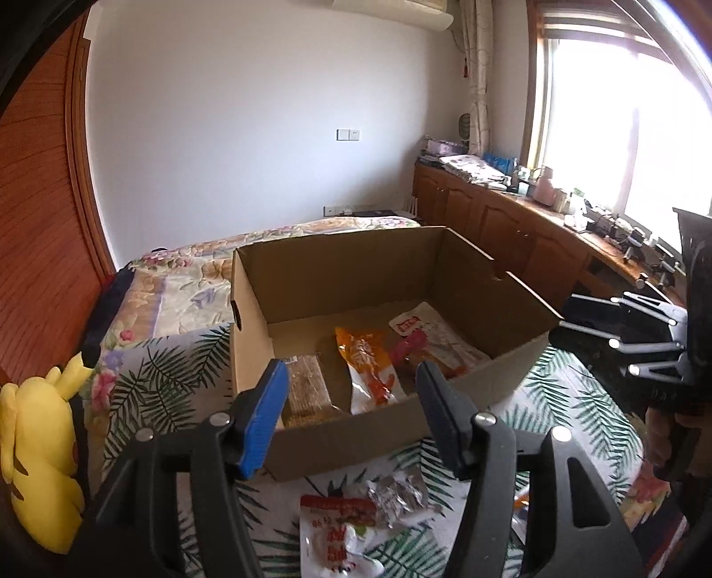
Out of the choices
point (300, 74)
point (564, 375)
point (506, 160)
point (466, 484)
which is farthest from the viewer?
point (506, 160)

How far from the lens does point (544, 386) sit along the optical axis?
30.0cm

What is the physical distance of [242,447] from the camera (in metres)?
0.066

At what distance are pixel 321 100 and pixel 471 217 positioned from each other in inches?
51.30

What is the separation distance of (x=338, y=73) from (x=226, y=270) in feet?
5.188

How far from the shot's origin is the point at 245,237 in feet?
3.904

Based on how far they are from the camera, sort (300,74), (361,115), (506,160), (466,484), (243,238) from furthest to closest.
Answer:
(361,115) > (506,160) > (300,74) > (243,238) > (466,484)

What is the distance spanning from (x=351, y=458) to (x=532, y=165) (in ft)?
6.702

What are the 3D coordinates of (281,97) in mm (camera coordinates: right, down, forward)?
(-485, -1326, 1431)

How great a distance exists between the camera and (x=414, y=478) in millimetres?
205

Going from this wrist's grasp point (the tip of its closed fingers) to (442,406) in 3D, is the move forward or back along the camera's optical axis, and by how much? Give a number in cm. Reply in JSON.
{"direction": "back", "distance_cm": 4.4}

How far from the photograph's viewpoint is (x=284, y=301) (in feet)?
1.212

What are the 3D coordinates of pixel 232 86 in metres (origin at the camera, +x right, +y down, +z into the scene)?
(-0.791, -1.362, 1.257)

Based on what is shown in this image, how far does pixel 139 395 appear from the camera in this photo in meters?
0.253

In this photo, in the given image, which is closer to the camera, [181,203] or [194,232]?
[181,203]

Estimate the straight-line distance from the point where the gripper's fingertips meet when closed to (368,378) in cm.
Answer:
17.8

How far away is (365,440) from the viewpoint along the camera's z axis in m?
0.186

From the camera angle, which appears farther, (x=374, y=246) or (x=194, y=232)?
(x=194, y=232)

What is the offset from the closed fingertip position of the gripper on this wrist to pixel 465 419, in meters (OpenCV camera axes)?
(0.036, 0.005, -0.053)

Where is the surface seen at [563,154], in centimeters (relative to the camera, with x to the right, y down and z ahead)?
(140.1, -94.8, 124.0)

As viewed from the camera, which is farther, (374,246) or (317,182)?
(317,182)

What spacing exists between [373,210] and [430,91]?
1.160 metres

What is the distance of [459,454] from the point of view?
6.6 centimetres

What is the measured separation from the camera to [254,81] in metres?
1.291

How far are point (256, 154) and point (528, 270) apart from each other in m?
1.863

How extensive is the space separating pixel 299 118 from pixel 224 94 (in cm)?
55.7

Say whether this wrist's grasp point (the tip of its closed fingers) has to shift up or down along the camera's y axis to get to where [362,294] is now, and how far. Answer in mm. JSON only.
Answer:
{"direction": "up", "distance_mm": 36}
